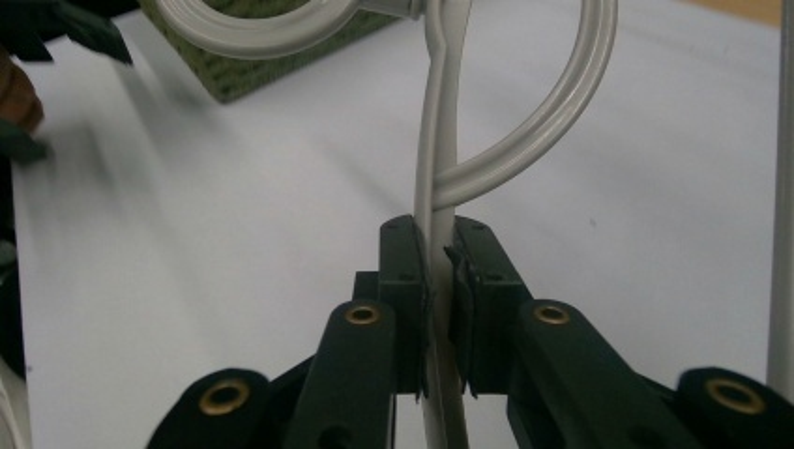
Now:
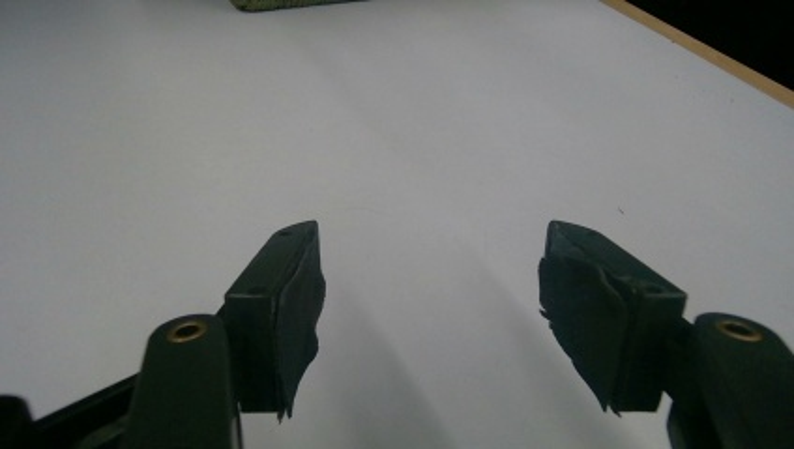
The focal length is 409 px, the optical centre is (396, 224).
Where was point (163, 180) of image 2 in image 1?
[175, 294]
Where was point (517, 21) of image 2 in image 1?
[481, 26]
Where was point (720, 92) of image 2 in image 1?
[711, 43]
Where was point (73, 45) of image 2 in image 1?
[96, 182]
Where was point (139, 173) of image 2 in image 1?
[156, 292]
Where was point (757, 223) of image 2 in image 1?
[749, 200]
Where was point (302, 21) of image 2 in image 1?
[274, 96]
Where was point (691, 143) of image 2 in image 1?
[674, 119]
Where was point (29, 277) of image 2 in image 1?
[88, 405]
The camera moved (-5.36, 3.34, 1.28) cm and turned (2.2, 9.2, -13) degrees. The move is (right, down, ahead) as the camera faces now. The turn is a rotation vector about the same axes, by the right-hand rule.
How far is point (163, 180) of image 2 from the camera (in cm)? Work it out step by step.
Same point in image 1: (175, 294)
Lens distortion: small
With the camera's turn undone = (175, 294) rotated by (-2.2, -9.2, 13) degrees = (66, 253)
Parallax in x = 66 − 163 = -97 px
Pixels from centre = 66 − 396 = -330 px
Depth = (focal length × move right − pixels from centre × move ahead) ÷ parallax = (409 × (-5.36) − (-330) × 1.28) ÷ (-97) = (-2192.24 − (-422.4)) ÷ (-97) = -1769.84 ÷ (-97) = 18.2 cm
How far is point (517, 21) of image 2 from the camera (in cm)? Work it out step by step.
Same point in image 1: (481, 26)
Lens distortion: small
With the camera's turn undone = (481, 26) rotated by (-2.2, -9.2, 13) degrees = (452, 66)
Parallax in x = 452 − 517 = -65 px
Pixels from centre = 452 − 396 = 56 px
Depth = (focal length × move right − pixels from centre × move ahead) ÷ parallax = (409 × (-5.36) − 56 × 1.28) ÷ (-65) = (-2192.24 − 71.68) ÷ (-65) = -2263.92 ÷ (-65) = 34.8 cm
